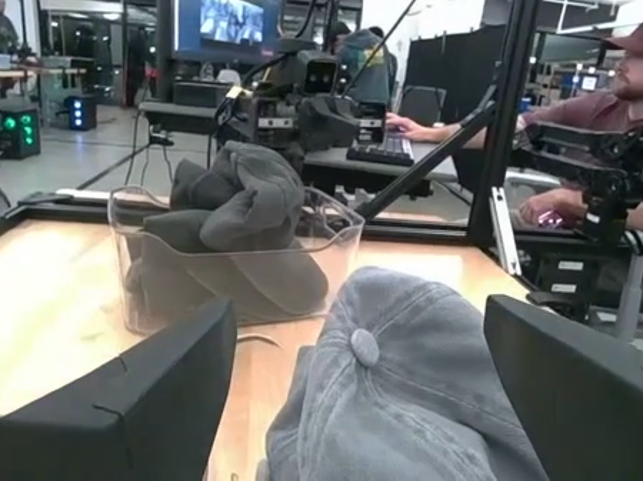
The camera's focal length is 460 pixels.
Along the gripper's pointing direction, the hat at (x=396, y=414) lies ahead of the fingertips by 1.6 in.
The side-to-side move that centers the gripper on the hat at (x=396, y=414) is 0.8 in to the right.
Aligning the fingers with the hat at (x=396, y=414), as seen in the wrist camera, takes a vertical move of 2.7 in down.
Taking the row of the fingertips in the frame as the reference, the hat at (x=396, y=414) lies below it.
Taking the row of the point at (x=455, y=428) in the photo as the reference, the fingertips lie above it.
